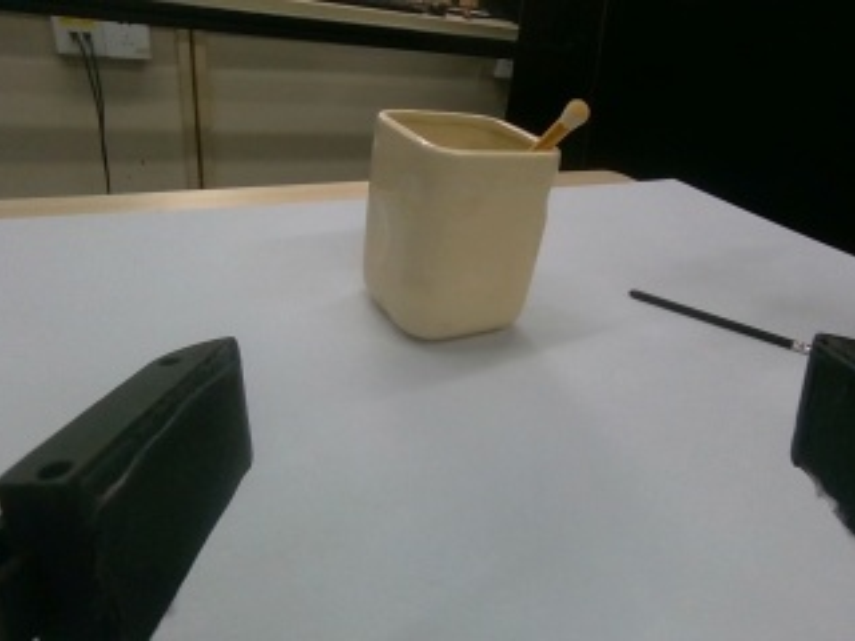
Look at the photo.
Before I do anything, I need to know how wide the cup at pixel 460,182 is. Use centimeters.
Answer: Roughly 10 cm
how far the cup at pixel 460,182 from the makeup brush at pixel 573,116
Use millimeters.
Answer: Roughly 71 mm
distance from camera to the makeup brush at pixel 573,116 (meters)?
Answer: Roughly 0.29 m
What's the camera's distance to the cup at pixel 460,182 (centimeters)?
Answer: Roughly 27 cm
